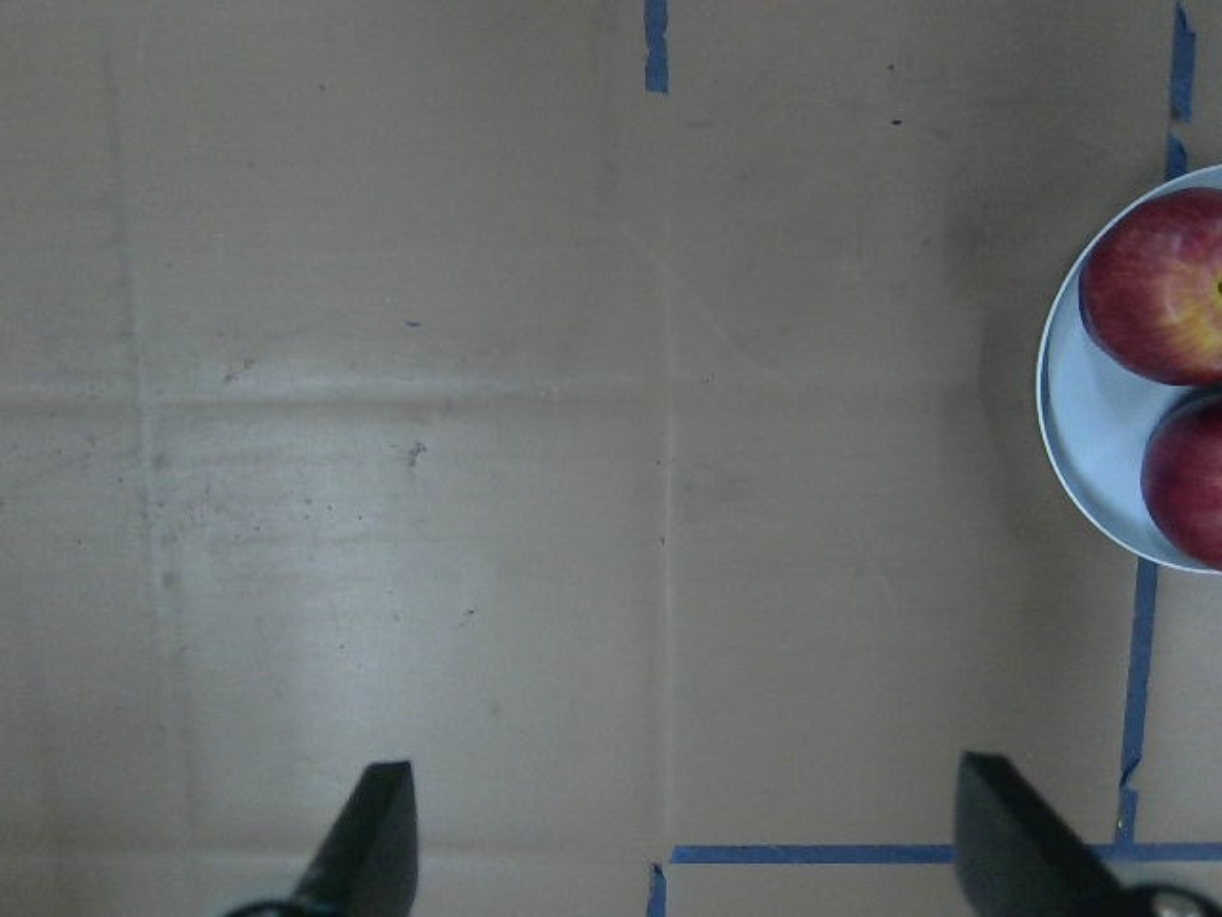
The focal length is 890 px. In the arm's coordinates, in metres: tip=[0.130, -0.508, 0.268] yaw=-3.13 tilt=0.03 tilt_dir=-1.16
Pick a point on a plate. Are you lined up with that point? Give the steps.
Plate: at (1100, 411)
Spot straight below the gripper: (651, 538)
Offset right in the picture ≈ 0.208 m
Offset up in the picture ≈ 0.058 m
Picture right, in the arm's axes = (cos(yaw), sin(yaw)) = (cos(-3.13), sin(-3.13)) = (-1.000, -0.012)
Picture up, in the arm's axes = (-sin(yaw), cos(yaw)) = (0.012, -1.000)
Move = offset right * picture right + offset up * picture up = 0.208 * (-1.000, -0.012) + 0.058 * (0.012, -1.000) = (-0.207, -0.060) m
Goal = tip + move = (0.130, -0.508) + (-0.207, -0.060) = (-0.077, -0.568) m
Length of the move = sqrt((-0.207)^2 + (-0.060)^2) = 0.216 m
Lined up (within 0.02 m)? 0.216 >= 0.02, so no
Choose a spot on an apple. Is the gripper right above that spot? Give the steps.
Apple: at (1152, 276)
Spot straight below the gripper: (651, 538)
Offset right in the picture ≈ 0.194 m
Offset up in the picture ≈ 0.111 m
Picture right, in the arm's axes = (cos(yaw), sin(yaw)) = (cos(-3.13), sin(-3.13)) = (-1.000, -0.012)
Picture up, in the arm's axes = (-sin(yaw), cos(yaw)) = (0.012, -1.000)
Move = offset right * picture right + offset up * picture up = 0.194 * (-1.000, -0.012) + 0.111 * (0.012, -1.000) = (-0.193, -0.113) m
Goal = tip + move = (0.130, -0.508) + (-0.193, -0.113) = (-0.063, -0.621) m
Length of the move = sqrt((-0.193)^2 + (-0.113)^2) = 0.224 m
Lined up (within 0.02 m)? 0.224 >= 0.02, so no
